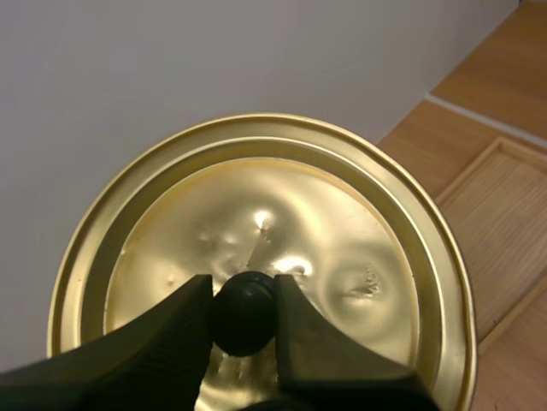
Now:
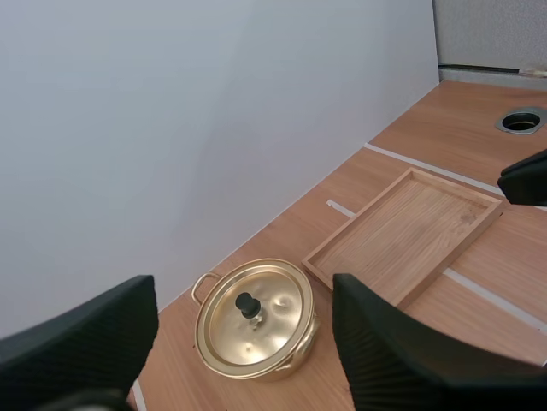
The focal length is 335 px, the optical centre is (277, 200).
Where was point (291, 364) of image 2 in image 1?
out of view
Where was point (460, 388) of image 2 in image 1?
on the gripper
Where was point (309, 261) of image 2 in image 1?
hidden
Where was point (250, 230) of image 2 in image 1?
hidden
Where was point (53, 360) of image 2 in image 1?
on the gripper
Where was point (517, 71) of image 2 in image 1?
out of view
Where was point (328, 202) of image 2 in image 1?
hidden
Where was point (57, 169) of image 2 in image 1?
hidden
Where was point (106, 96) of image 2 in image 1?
hidden
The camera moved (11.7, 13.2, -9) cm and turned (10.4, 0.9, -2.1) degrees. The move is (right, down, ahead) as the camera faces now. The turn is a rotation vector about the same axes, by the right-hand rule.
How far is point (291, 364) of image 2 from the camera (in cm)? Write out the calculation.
Match in image 1: out of view, so can't triangulate
Estimated depth ≈ 38.0 cm
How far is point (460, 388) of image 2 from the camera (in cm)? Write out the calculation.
Match in image 1: it moves with the camera, so can't triangulate
Estimated depth ≈ 4.9 cm
